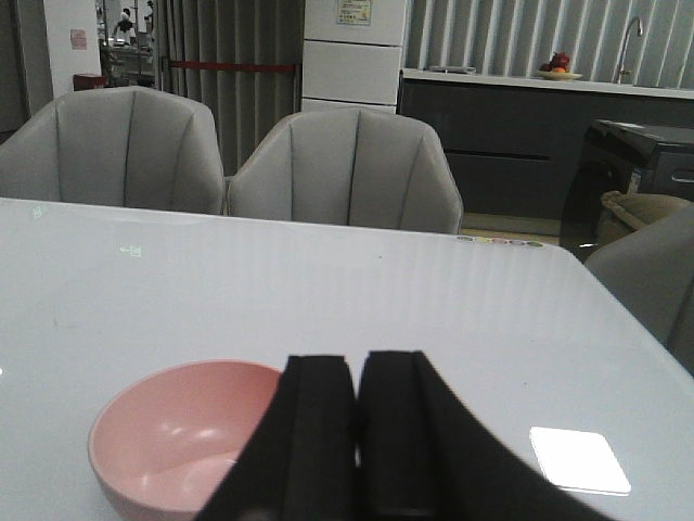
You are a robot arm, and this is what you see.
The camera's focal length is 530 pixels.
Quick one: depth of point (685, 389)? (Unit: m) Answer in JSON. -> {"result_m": 0.506}
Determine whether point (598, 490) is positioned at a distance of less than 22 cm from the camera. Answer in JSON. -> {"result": false}
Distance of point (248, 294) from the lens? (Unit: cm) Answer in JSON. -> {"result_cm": 63.0}
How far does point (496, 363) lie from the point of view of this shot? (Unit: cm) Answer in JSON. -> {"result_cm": 52.4}
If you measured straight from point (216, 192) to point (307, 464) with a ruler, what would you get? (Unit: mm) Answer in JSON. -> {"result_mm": 1037}
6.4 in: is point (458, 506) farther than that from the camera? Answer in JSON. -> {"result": false}
